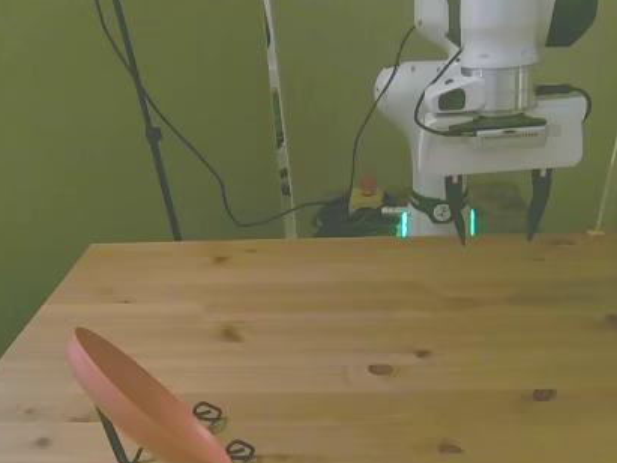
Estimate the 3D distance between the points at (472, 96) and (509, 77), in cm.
4.4
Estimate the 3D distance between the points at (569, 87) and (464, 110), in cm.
12.7
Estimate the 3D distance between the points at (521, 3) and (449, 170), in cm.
19.4
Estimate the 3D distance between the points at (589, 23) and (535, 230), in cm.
25.3
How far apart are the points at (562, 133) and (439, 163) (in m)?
0.146
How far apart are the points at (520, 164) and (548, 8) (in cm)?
17.9
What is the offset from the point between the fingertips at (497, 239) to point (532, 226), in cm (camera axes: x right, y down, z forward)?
3.8, -1.6, -2.3
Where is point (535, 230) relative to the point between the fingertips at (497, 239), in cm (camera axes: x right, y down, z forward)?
4.3, -1.0, -2.1
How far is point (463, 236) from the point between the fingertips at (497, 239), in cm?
4.9
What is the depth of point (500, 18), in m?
0.608
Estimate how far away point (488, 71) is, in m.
0.644
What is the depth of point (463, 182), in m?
0.725
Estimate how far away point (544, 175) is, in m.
0.716
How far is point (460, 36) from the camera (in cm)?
67.9
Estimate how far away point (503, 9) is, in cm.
60.4
